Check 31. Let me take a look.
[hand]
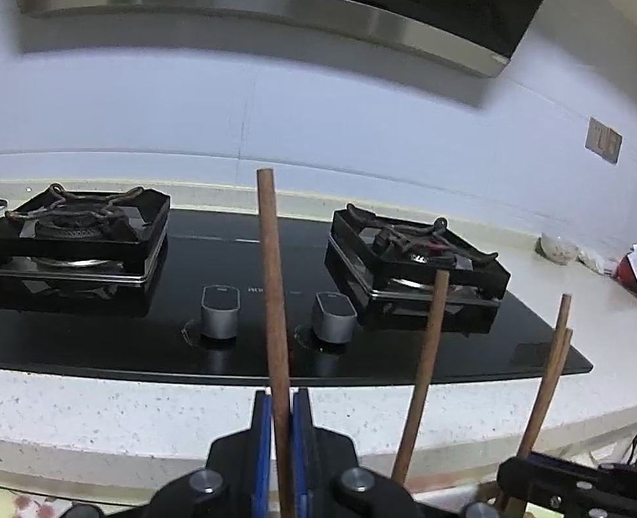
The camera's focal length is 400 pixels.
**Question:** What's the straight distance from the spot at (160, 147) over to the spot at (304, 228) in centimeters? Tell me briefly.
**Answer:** Roughly 31.7 cm.

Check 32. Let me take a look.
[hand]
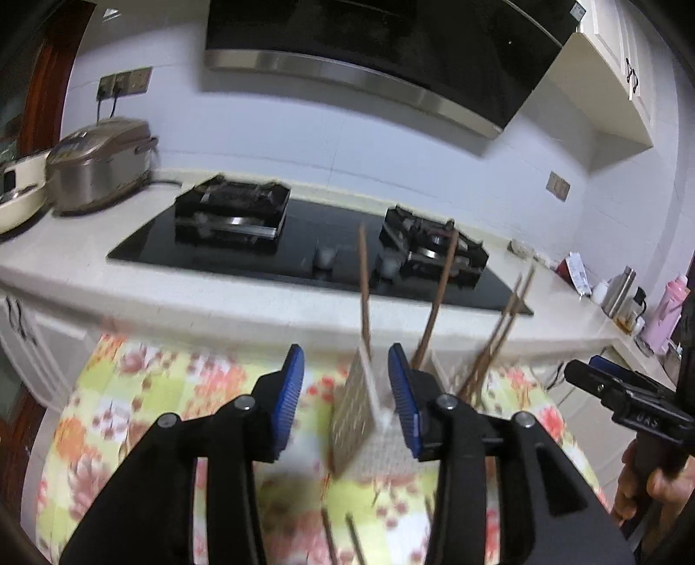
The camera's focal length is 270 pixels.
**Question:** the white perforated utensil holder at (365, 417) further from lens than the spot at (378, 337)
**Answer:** Nope

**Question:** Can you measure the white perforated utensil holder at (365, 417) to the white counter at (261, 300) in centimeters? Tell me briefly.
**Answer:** Looks like 19.6 cm.

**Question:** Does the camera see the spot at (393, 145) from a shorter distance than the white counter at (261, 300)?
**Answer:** Nope

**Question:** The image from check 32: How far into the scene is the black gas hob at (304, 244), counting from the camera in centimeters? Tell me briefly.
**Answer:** Estimated at 47.1 cm.

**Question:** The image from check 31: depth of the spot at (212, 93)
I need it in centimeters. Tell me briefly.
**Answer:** 68.8 cm, roughly.

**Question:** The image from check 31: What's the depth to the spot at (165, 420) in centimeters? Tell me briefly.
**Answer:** Estimated at 24.0 cm.

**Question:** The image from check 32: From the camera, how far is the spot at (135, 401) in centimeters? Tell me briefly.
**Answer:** That's 22.9 cm.

